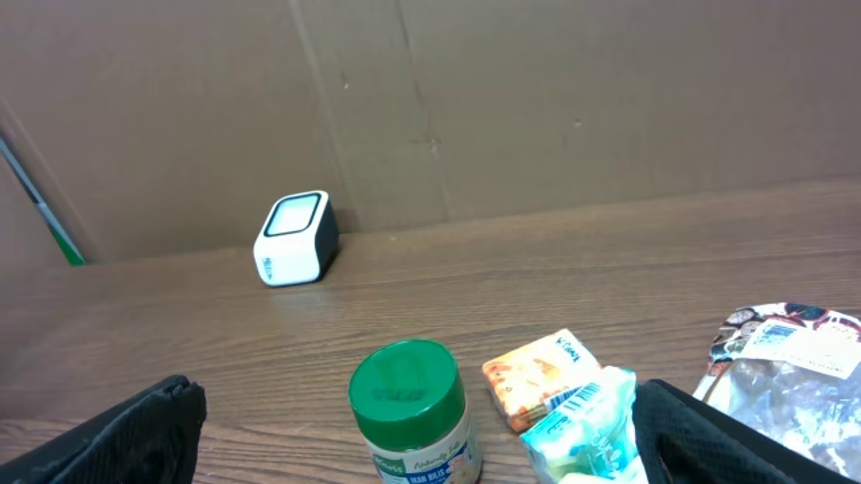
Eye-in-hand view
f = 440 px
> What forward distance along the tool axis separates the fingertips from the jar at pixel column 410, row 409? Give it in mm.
approx. 101 millimeters
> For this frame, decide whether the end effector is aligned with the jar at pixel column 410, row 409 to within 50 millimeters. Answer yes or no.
no
